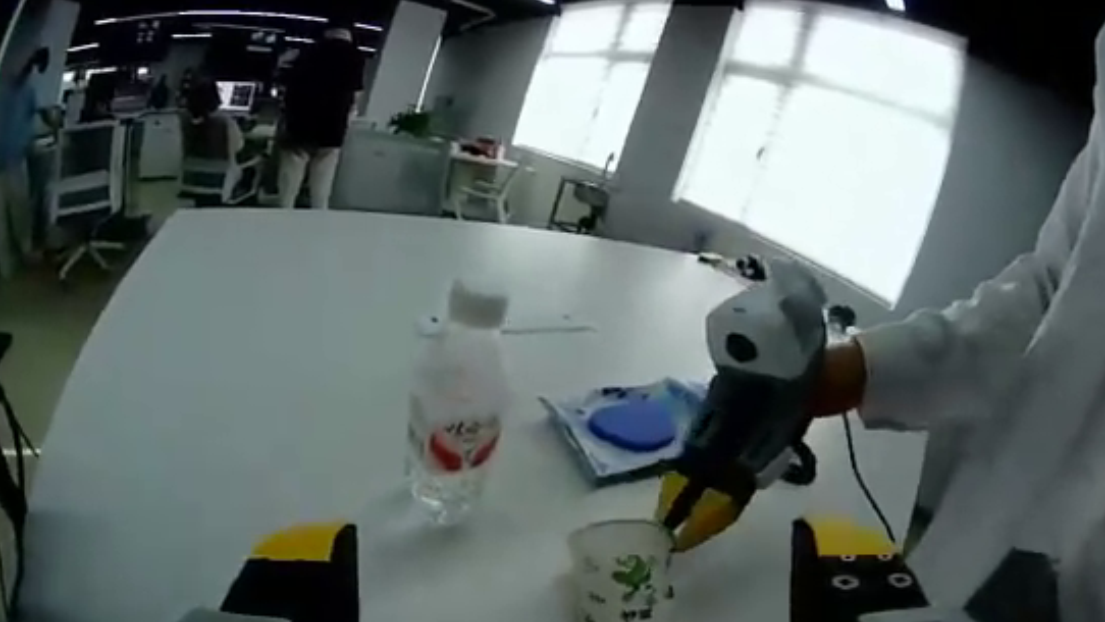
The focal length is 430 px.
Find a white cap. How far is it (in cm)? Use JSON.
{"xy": [471, 306], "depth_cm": 22.0}
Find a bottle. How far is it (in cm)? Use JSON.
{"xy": [459, 394], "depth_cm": 23.1}
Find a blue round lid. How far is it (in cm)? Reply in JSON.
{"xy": [635, 425], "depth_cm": 45.3}
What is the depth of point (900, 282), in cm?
188.6
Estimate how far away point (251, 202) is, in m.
2.105
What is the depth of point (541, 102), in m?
4.135
